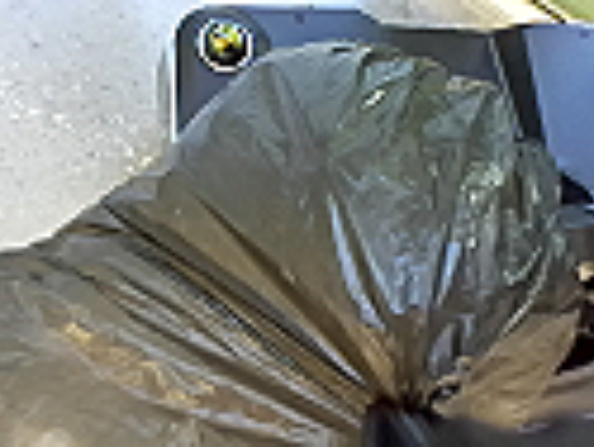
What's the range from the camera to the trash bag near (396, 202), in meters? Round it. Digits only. 0.14
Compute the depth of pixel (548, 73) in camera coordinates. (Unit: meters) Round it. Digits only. 0.50
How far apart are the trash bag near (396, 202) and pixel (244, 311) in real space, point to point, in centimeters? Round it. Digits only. 6
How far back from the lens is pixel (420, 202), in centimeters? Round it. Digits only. 14
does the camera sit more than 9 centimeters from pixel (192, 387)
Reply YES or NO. YES
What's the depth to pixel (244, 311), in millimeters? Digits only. 133
